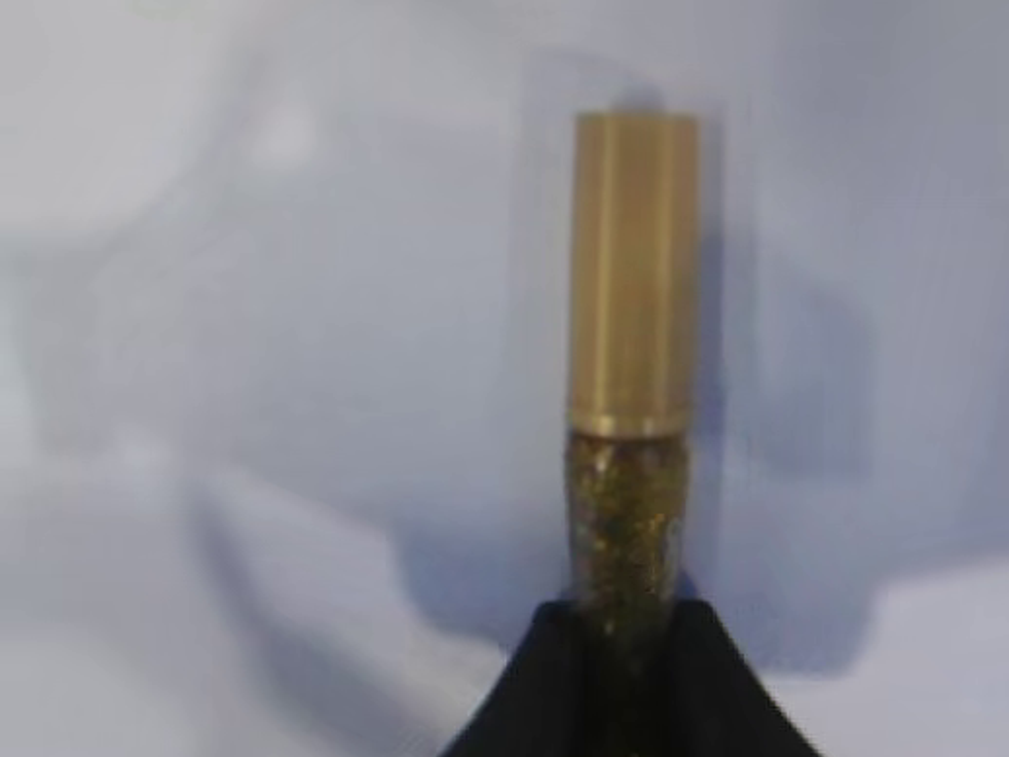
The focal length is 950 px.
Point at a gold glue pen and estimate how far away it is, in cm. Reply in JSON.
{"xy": [634, 253], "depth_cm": 9.5}
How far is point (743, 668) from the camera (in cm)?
9.8
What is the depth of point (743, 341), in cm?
10.7
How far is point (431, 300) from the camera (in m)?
0.110
